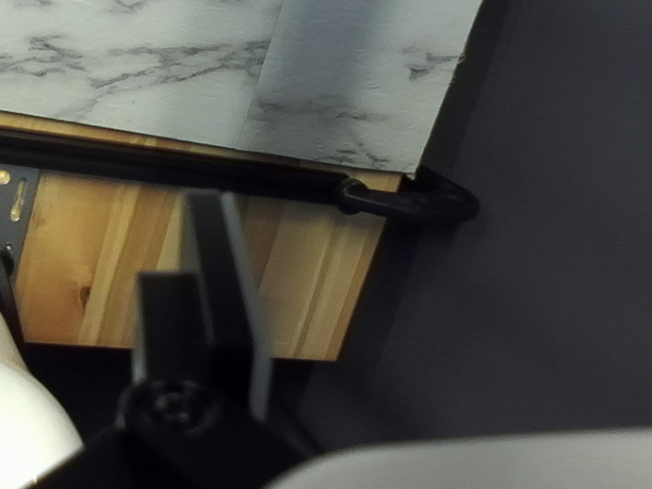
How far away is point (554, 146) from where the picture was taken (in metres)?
0.726

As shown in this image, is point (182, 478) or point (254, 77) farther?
point (254, 77)

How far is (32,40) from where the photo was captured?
58.7 cm

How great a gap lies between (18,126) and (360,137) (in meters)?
0.255

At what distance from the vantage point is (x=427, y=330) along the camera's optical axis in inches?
31.67

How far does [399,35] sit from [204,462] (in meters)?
0.649

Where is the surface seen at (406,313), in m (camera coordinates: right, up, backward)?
(0.059, -0.054, -0.821)

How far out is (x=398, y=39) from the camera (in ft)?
2.370

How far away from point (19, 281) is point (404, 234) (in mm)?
309

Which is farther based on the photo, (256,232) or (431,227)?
(431,227)

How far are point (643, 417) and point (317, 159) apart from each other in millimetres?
261

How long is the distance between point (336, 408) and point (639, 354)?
0.270 meters

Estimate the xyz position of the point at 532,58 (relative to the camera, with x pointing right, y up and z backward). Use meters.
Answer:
(0.139, 0.130, -0.741)

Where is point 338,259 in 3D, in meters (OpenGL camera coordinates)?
(0.007, -0.011, -0.776)

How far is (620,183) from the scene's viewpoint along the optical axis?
2.239 feet

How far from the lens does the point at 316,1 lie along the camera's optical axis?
67.8 centimetres

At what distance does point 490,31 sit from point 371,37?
0.098 metres

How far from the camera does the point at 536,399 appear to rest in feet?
2.368

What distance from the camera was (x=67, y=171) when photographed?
62.8 centimetres

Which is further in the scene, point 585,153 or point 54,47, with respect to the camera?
point 585,153

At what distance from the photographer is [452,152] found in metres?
0.791

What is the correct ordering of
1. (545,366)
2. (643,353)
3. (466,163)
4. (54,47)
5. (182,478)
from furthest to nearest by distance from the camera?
(466,163) → (545,366) → (643,353) → (54,47) → (182,478)

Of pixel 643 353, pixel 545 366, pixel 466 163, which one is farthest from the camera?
pixel 466 163
